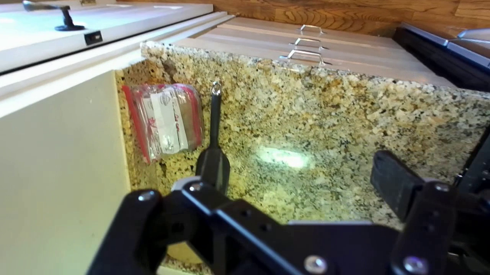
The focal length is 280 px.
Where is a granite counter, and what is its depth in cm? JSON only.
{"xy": [306, 114], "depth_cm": 64.7}
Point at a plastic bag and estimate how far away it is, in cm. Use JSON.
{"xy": [166, 118], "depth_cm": 64.4}
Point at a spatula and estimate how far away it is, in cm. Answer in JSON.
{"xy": [214, 160], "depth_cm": 14.9}
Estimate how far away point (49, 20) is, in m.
0.79
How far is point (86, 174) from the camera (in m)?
0.56
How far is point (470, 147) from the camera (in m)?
0.60
